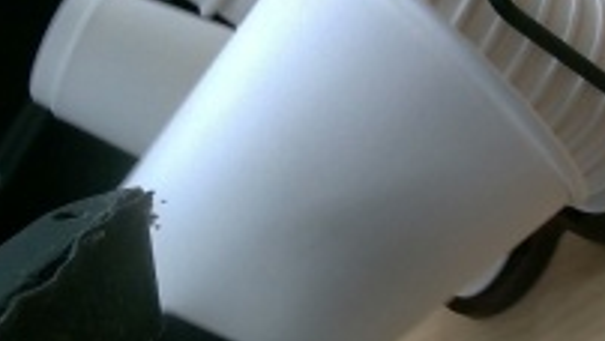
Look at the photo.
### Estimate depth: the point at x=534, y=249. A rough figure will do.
Its depth is about 31 centimetres.

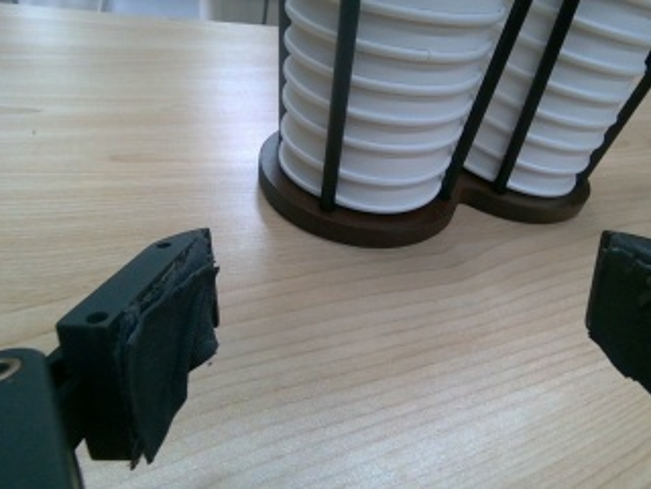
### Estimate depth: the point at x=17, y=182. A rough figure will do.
Its depth is about 20 centimetres.

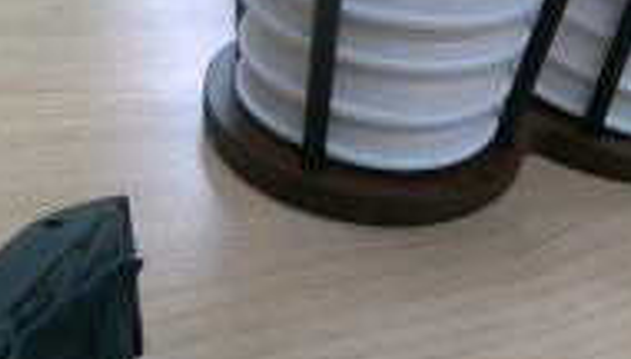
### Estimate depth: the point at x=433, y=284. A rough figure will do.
Its depth is about 19 centimetres.

